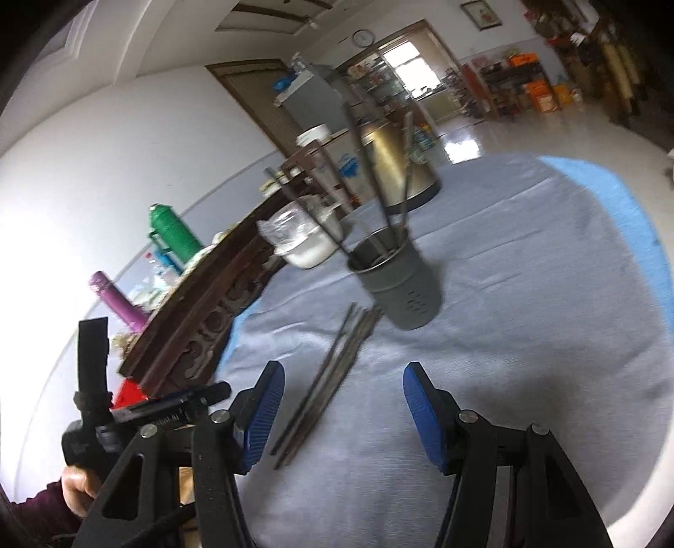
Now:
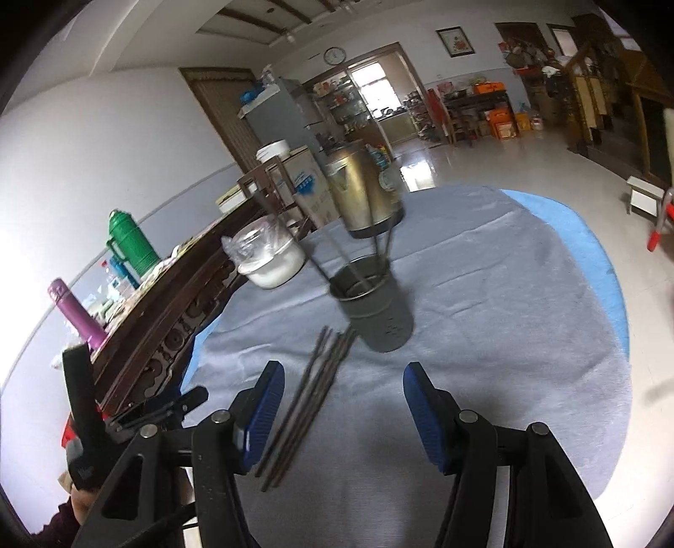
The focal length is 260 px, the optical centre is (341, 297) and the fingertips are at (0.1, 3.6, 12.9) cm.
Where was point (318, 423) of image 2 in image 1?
[336, 402]
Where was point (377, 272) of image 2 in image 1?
[395, 242]
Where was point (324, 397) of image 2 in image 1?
[344, 376]
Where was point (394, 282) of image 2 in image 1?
[415, 253]
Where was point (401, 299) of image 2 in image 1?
[428, 273]
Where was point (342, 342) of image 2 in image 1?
[367, 319]
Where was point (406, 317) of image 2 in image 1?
[433, 292]
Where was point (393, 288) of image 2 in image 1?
[415, 260]
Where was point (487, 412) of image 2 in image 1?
[510, 402]
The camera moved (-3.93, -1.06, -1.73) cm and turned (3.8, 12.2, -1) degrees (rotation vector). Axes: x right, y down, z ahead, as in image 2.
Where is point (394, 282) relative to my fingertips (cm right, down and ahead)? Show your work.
In image 1: (415, 253)
Lens distortion: small
Corrected for the turn = (415, 253) rotated by (-3.8, -12.2, 1) degrees = (358, 273)
Disparity in x = 358 - 394 = -36 px
Pixels from centre = 358 - 341 = 17 px
Depth = (focal length * move right - pixels from centre * move ahead) / disparity = (260 * (-3.93) - 17 * (-1.73)) / (-36) = (-1021.8 - (-29.41)) / (-36) = -992.39 / (-36) = 27.6 cm
Right of the camera = (x - centre x) * depth / focal length = (394 - 341) * 27.6 / 260 = 5.6 cm
Down from the camera = (y - centre y) * depth / focal length = (282 - 297) * 27.6 / 260 = -1.6 cm
From the fingertips = (right, down, depth) - fingertips = (5.6, -1.6, 27.6) - (0.1, 3.6, 12.9) = (5.5, -5.2, 14.7) cm
If I closed now, would that point be between the fingertips? no
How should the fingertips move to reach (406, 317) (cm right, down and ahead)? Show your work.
In image 1: (433, 292)
Lens distortion: small
Corrected for the turn = (433, 292) rotated by (-3.8, -12.2, 1) degrees = (374, 310)
Disparity in x = 374 - 406 = -32 px
Pixels from centre = 374 - 341 = 33 px
Depth = (focal length * move right - pixels from centre * move ahead) / disparity = (260 * (-3.93) - 33 * (-1.73)) / (-32) = (-1021.8 - (-57.09)) / (-32) = -964.71 / (-32) = 30.1 cm
Right of the camera: about 7.8 cm
Down from the camera: about 2.4 cm
From the fingertips = (right, down, depth) - fingertips = (7.8, 2.4, 30.1) - (0.1, 3.6, 12.9) = (7.7, -1.2, 17.2) cm
If I closed now, would that point be between the fingertips? no
